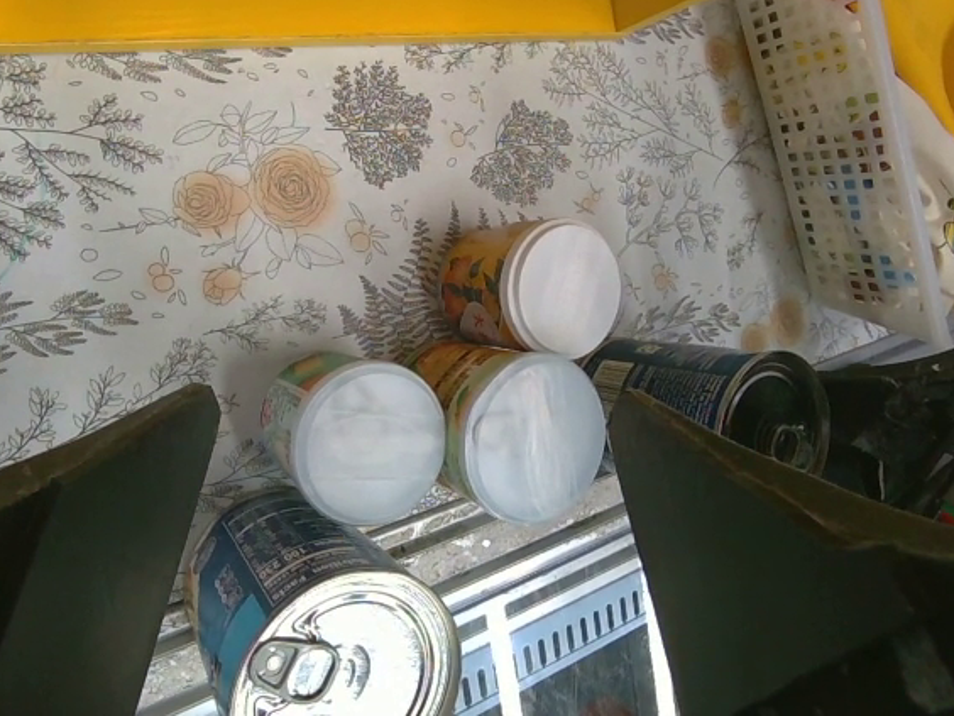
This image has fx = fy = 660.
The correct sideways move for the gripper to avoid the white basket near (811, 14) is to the left.
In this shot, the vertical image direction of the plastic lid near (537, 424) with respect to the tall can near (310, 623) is up.
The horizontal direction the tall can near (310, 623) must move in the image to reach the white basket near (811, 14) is right.
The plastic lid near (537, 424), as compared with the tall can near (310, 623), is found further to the right in the image.
